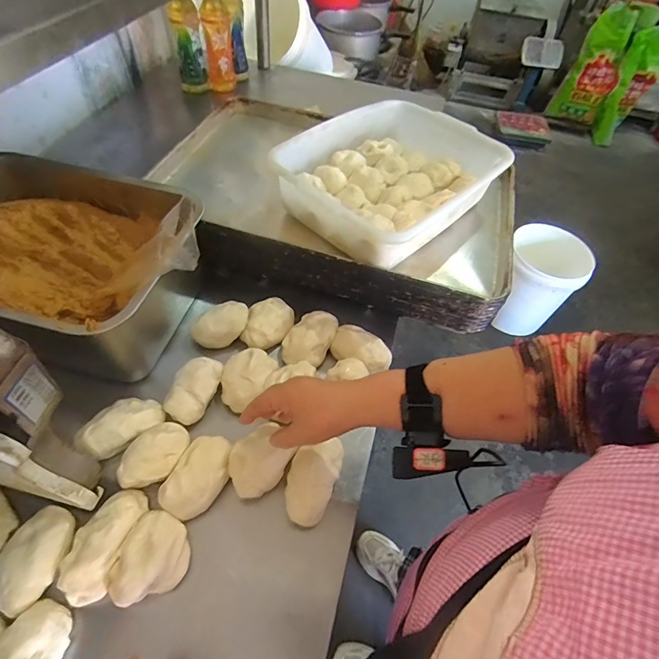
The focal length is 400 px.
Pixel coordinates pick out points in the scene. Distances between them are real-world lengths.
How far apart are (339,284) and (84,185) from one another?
1.318 ft

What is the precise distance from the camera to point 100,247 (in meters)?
0.58

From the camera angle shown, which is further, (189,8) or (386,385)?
(189,8)

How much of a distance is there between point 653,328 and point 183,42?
2.06 meters

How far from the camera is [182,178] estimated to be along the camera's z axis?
0.71m

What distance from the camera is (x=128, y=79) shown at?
3.430ft

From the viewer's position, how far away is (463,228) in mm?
680

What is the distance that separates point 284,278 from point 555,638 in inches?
21.26

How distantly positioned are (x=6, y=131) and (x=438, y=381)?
3.130 ft

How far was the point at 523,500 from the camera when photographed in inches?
14.43

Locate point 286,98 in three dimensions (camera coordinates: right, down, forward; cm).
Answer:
(-13.0, -69.5, 120.8)

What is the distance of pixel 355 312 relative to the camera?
2.216 feet

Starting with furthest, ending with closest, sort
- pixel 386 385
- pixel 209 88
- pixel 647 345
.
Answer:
pixel 209 88, pixel 386 385, pixel 647 345

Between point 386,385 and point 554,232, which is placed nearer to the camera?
point 386,385

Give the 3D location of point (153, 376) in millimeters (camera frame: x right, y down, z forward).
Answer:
(-245, 65, 561)

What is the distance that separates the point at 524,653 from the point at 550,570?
0.141 ft

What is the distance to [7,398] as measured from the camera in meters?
0.28

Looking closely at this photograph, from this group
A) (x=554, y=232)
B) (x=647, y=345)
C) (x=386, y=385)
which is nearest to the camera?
(x=647, y=345)

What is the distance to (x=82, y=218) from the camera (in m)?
0.58

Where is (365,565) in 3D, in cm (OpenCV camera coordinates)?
(10.0, 66.0, 112.4)

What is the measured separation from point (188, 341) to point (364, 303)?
276mm

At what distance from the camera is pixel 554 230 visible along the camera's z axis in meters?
1.60

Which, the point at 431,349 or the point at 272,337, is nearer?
the point at 272,337
